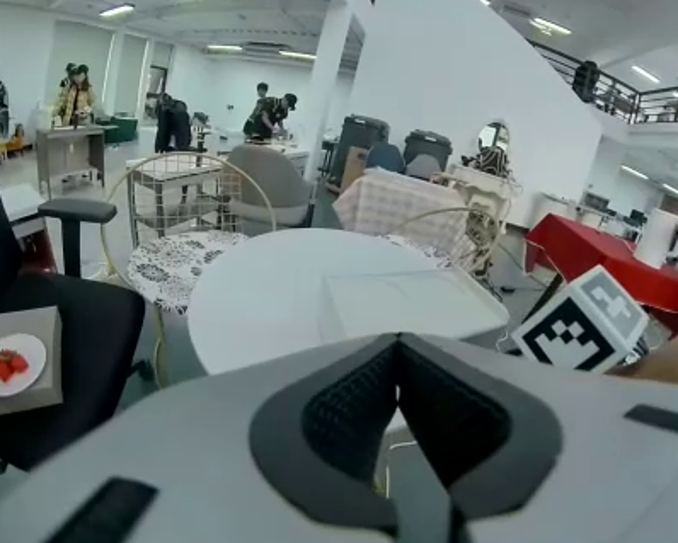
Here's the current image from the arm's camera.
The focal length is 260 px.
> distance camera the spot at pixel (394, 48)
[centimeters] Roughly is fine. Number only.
270
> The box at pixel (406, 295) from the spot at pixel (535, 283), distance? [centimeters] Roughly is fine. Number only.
234
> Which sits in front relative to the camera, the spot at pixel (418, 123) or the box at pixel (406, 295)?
box at pixel (406, 295)
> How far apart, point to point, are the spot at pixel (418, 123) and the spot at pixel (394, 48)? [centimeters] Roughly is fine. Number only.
119
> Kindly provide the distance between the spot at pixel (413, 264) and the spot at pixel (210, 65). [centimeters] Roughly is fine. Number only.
736
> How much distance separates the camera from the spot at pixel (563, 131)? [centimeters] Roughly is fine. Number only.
245
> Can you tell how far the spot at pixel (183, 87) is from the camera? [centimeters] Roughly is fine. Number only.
529
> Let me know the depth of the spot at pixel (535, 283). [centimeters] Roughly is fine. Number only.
197
